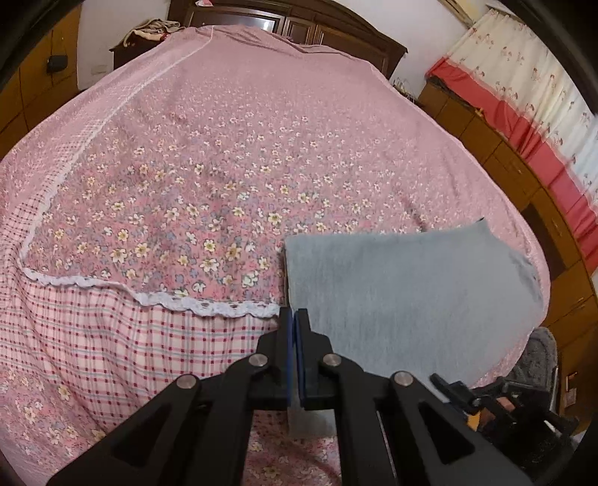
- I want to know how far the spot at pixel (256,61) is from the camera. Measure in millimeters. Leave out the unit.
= 585
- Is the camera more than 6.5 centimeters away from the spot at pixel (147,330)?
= yes
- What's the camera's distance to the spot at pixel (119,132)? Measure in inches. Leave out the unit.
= 7.8
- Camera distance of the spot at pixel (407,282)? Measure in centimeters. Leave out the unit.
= 18.8
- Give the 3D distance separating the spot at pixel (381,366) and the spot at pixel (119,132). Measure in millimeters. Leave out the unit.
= 369
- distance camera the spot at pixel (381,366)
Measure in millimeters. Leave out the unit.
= 141
